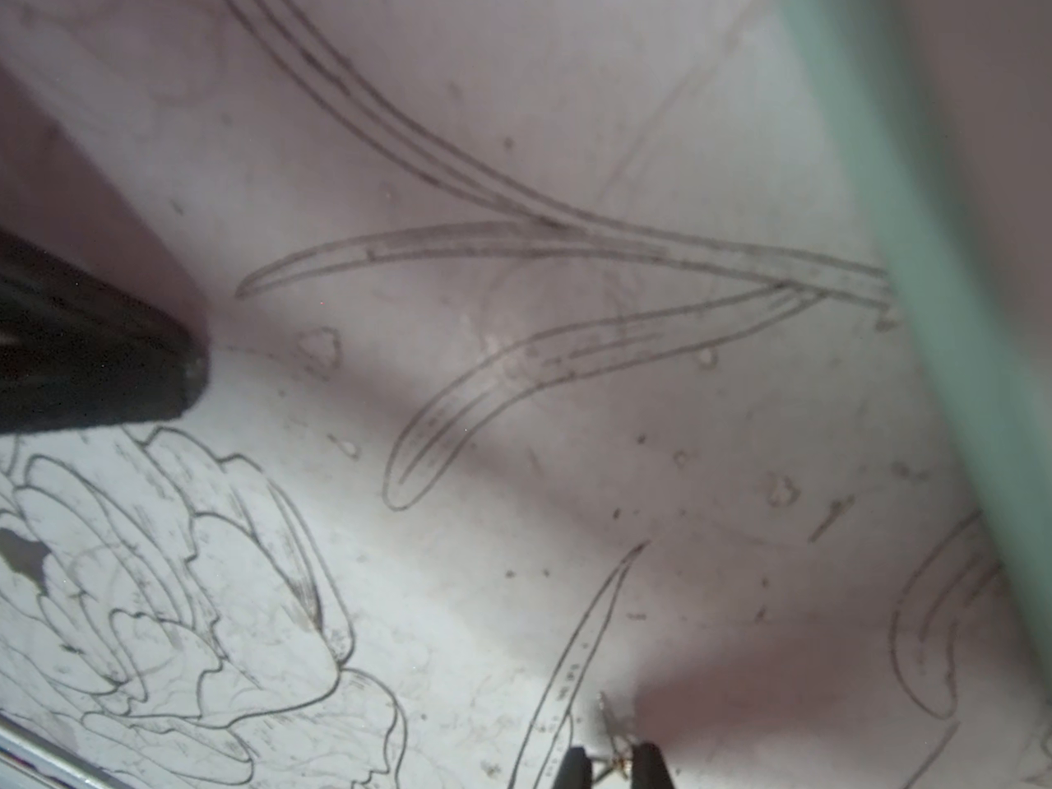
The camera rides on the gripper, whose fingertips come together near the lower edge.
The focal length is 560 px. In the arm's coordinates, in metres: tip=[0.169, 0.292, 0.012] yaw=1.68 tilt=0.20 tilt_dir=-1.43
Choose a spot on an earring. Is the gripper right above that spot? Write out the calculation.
Earring: pixel (616, 746)
Where the gripper would land: (620, 742)
Offset right in the image ≈ 0.000 m
Offset up in the image ≈ -0.001 m
Image right, in the arm's axes = (cos(yaw), sin(yaw)) = (cos(1.68), sin(1.68)) = (-0.109, 0.994)
Image up, in the arm's axes = (-sin(yaw), cos(yaw)) = (-0.994, -0.109)
Move = offset right × image right + offset up × image up = 0.000 × (-0.109, 0.994) + (-0.001) × (-0.994, -0.109) = (0.001, 0.000) m
Target = tip + move = (0.169, 0.292) + (0.001, 0.000) = (0.170, 0.292) m
Distance to move = √(0.001² + 0.000²) = 0.001 m
Lined up (within 0.02 m)? 0.001 < 0.02, so yes
